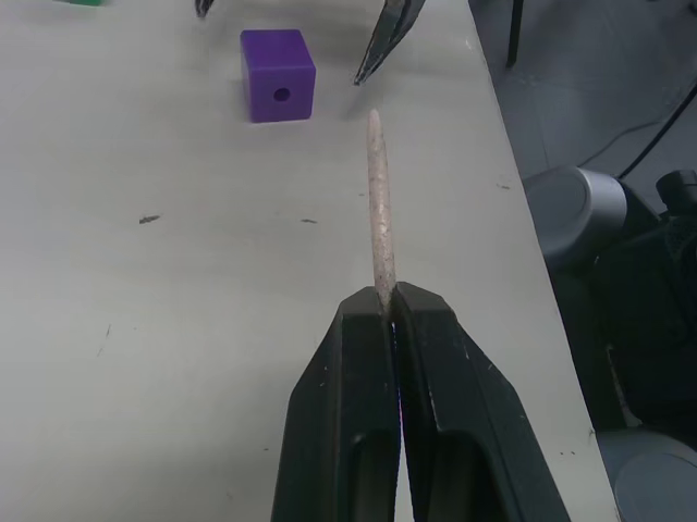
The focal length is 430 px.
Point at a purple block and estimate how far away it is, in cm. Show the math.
Position in the image: (279, 71)
Edges: (276, 30), (282, 119)
Size in the image = √((282 − 276)² + (119 − 30)²) = 89 px
Real size ≈ 3.7 cm
Depth = focal length × real size ÷ size in the image = 430 × 3.7 ÷ 89 = 17.9 cm
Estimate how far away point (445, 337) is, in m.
0.071
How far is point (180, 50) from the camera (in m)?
0.221
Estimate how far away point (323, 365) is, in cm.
7.0
